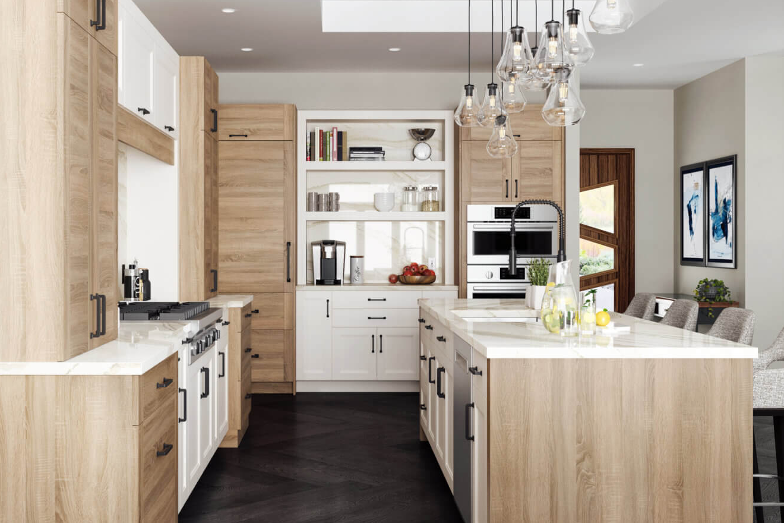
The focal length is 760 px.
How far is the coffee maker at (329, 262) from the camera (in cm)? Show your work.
Endpoints: (326, 239), (326, 285)
True span ≈ 38.9 cm
Apparent span = 285 - 239 = 46 px
Depth = focal length × true span / apparent span = 760 × 38.9 / 46 = 642.7 cm
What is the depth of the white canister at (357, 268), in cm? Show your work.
Endpoints: (357, 255), (357, 284)
True span ≈ 25.2 cm
Apparent span = 284 - 255 = 29 px
Depth = focal length × true span / apparent span = 760 × 25.2 / 29 = 660.4 cm
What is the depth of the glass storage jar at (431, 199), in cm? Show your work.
Endpoints: (430, 184), (430, 211)
True span ≈ 23.8 cm
Apparent span = 211 - 184 = 27 px
Depth = focal length × true span / apparent span = 760 × 23.8 / 27 = 669.9 cm
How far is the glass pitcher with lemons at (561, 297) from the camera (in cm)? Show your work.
Endpoints: (564, 260), (562, 336)
True span ≈ 30.4 cm
Apparent span = √((564 - 562)² + (336 - 260)²) = 76 px
Depth = focal length × true span / apparent span = 760 × 30.4 / 76 = 304.0 cm
